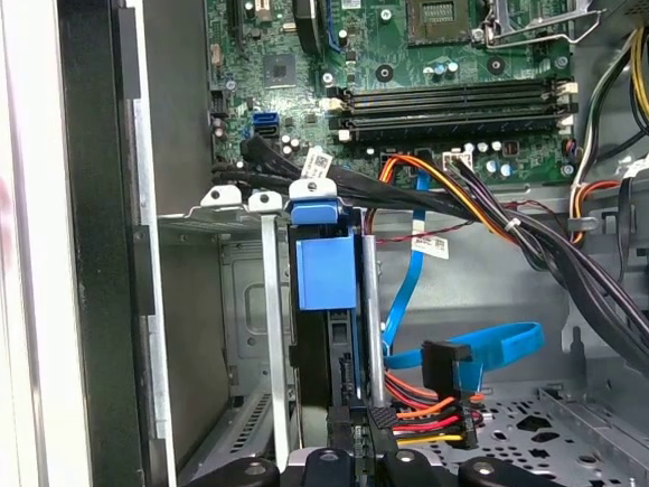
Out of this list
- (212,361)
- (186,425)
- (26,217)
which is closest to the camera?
(186,425)

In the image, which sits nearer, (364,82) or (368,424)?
(368,424)

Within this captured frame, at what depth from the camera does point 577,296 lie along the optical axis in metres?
0.205

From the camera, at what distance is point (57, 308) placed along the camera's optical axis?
1.095 feet

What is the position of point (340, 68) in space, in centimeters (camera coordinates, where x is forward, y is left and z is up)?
(30.6, -1.1, 11.9)

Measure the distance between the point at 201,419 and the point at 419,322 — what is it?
16.2 centimetres

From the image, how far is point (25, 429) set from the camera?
0.335 meters

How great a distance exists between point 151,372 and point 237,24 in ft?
0.792

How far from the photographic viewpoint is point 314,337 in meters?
0.168

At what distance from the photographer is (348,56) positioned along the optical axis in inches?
12.02

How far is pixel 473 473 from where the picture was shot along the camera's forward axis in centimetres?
9.9

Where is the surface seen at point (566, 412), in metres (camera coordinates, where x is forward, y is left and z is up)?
(0.258, -0.145, -0.101)

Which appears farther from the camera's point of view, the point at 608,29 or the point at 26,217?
the point at 26,217

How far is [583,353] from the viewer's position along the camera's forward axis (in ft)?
0.838

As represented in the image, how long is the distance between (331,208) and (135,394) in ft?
0.307

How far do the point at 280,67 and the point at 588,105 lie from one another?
0.213 metres

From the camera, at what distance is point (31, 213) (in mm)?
336
